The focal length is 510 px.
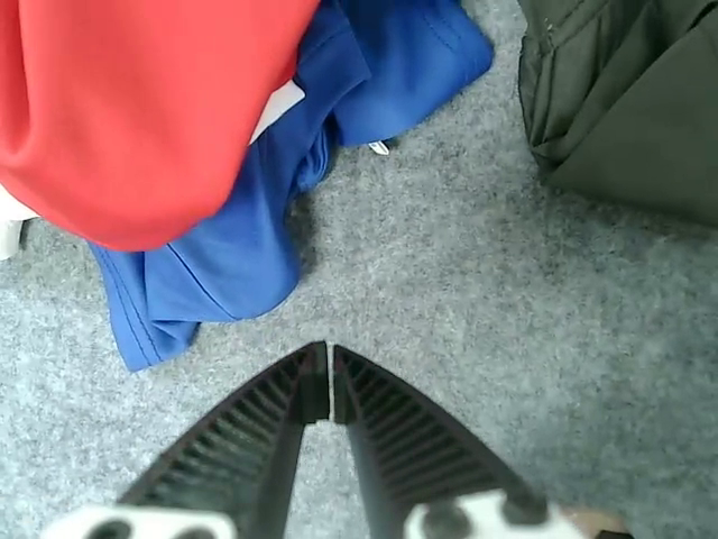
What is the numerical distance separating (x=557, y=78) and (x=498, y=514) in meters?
0.17

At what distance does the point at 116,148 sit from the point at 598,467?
218mm

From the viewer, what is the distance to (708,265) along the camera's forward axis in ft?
0.68

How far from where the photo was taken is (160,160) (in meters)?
0.12

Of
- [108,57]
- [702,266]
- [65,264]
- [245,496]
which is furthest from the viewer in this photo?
[65,264]

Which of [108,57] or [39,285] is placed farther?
[39,285]

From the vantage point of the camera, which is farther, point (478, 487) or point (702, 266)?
point (702, 266)

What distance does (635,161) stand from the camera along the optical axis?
189 mm

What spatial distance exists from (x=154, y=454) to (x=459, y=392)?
0.515 feet

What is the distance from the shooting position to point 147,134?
0.394ft

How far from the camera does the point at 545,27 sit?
0.643 feet

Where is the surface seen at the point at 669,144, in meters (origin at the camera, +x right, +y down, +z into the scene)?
(0.114, -0.046, 0.186)

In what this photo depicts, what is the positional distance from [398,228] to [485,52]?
8.1cm

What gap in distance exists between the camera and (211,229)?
0.701 feet

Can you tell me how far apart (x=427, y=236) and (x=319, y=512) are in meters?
0.14

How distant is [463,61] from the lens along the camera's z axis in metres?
0.21

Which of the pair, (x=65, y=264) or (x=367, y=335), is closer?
(x=367, y=335)

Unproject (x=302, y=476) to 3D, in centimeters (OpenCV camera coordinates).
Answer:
(-2.6, 9.8, 24.2)

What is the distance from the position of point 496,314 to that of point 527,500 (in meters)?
0.15

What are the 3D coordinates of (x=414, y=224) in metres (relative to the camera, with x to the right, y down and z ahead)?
(0.026, -0.021, 0.228)

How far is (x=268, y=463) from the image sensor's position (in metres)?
0.09

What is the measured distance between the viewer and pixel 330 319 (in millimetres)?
237

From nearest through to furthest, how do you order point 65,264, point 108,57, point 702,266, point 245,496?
point 245,496 < point 108,57 < point 702,266 < point 65,264
